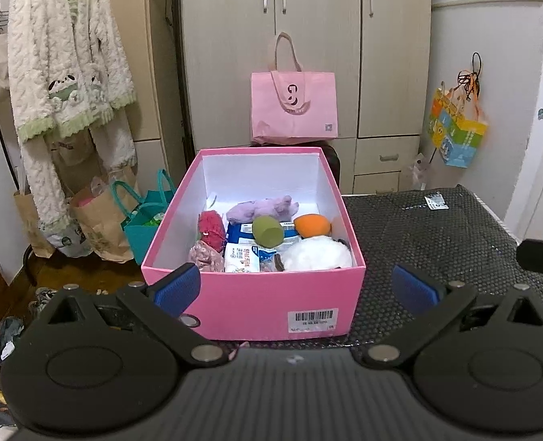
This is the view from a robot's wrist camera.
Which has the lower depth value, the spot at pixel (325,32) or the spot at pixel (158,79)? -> The spot at pixel (325,32)
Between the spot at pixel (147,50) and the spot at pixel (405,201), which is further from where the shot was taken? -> The spot at pixel (147,50)
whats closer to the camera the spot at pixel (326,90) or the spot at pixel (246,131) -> The spot at pixel (326,90)
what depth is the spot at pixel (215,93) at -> Roughly 1080 millimeters
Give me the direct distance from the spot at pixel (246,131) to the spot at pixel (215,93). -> Roughly 204 millimeters
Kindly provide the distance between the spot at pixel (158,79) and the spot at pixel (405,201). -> Roughly 1131 millimeters
